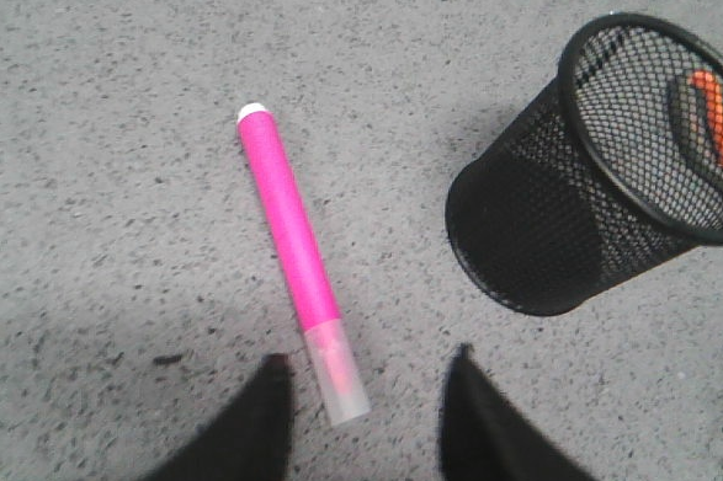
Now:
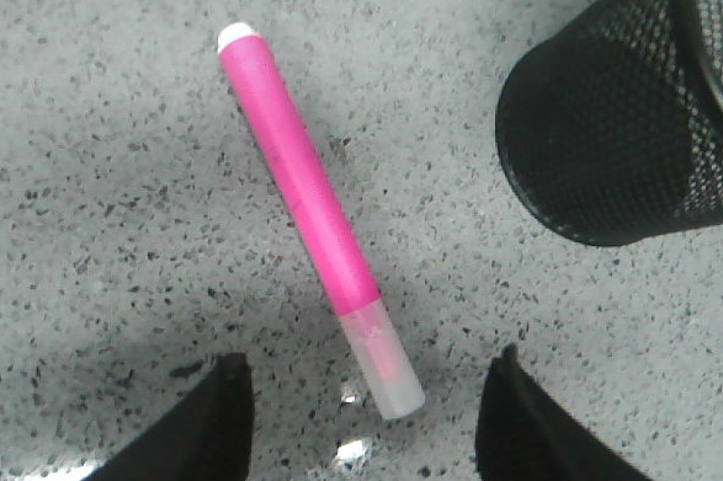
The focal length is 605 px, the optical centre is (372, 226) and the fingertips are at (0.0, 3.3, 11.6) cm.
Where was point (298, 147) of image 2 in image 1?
[289, 194]
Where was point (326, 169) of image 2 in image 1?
[309, 217]
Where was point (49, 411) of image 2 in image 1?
[43, 376]
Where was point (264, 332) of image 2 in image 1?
[238, 339]
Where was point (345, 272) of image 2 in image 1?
[314, 292]
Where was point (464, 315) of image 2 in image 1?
[411, 353]
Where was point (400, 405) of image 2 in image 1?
[349, 410]
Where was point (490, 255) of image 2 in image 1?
[436, 307]
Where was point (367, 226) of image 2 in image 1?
[336, 268]
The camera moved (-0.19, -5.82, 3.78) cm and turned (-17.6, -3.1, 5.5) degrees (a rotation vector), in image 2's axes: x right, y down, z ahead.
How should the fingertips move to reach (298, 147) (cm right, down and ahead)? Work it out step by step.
In image 1: (289, 194)
Lens distortion: small
With the camera's turn undone = (289, 194) rotated by (17.6, 3.1, -5.5) degrees = (306, 7)
Disparity in y = 7 − 147 = -140 px
Pixels from centre = 7 − 226 = -219 px
Depth = (focal length × move down − pixels from centre × move ahead) / disparity = (605 × (-5.82) − (-219) × 3.78) / (-140) = (-3521.1 − (-827.82)) / (-140) = -2693.28 / (-140) = 19.2 cm
Right of the camera = (x − centre x) × depth / focal length = (298 − 372) × 19.2 / 605 = -2.3 cm
Down from the camera = (y − centre y) × depth / focal length = (147 − 226) × 19.2 / 605 = -2.5 cm
From the fingertips = (right, down, depth) − fingertips = (-2.3, -2.5, 19.2) − (0.0, 3.3, 11.6) = (-2.3, -5.8, 7.6) cm
Would closing now pinch that exact spot? no
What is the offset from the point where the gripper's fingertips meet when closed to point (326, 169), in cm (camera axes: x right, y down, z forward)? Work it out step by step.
In image 1: (309, 217)
Lens distortion: small
With the camera's turn undone = (309, 217) rotated by (17.6, 3.1, -5.5) degrees = (330, 30)
Disparity in y = 30 − 169 = -139 px
Pixels from centre = 30 − 226 = -196 px
Depth = (focal length × move down − pixels from centre × move ahead) / disparity = (605 × (-5.82) − (-196) × 3.78) / (-139) = (-3521.1 − (-740.88)) / (-139) = -2780.22 / (-139) = 20.0 cm
Right of the camera = (x − centre x) × depth / focal length = (326 − 372) × 20.0 / 605 = -1.5 cm
Down from the camera = (y − centre y) × depth / focal length = (169 − 226) × 20.0 / 605 = -1.9 cm
From the fingertips = (right, down, depth) − fingertips = (-1.5, -1.9, 20.0) − (0.0, 3.3, 11.6) = (-1.5, -5.2, 8.4) cm
Would closing now pinch that exact spot? no
